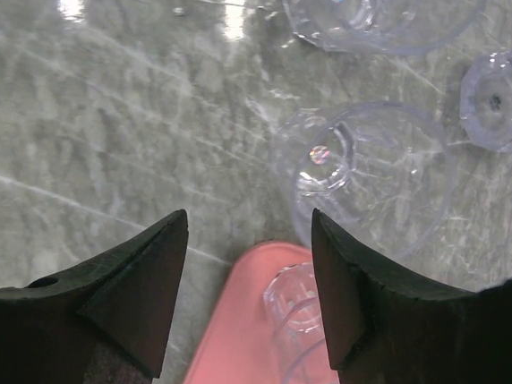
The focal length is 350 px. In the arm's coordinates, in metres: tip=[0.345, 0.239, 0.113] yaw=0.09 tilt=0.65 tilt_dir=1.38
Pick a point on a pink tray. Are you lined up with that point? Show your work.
Pink tray: pixel (234, 361)
Going straight down, the gripper lands at: (225, 166)
Gap right in the picture ≈ 0.002 m
Gap up in the picture ≈ -0.162 m
Picture right, in the arm's axes = (cos(yaw), sin(yaw)) = (cos(0.09), sin(0.09)) = (0.996, 0.090)
Picture up, in the arm's axes = (-sin(yaw), cos(yaw)) = (-0.090, 0.996)
Move = gap right * picture right + gap up * picture up = 0.002 * (0.996, 0.090) + (-0.162) * (-0.090, 0.996) = (0.017, -0.161) m
Goal = tip + move = (0.345, 0.239) + (0.017, -0.161) = (0.362, 0.078) m
Distance to move = sqrt(0.017^2 + (-0.161)^2) = 0.162 m
Lined up (within 0.02 m)? 0.162 >= 0.02, so no
